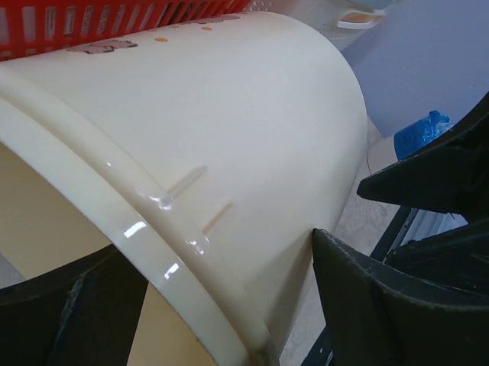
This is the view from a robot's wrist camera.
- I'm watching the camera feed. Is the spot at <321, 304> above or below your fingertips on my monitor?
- Below
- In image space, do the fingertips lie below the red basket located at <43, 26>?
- Yes
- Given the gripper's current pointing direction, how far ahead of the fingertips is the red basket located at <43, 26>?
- 173 mm
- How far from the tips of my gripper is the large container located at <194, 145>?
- 59 mm
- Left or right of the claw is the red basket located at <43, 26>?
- Left
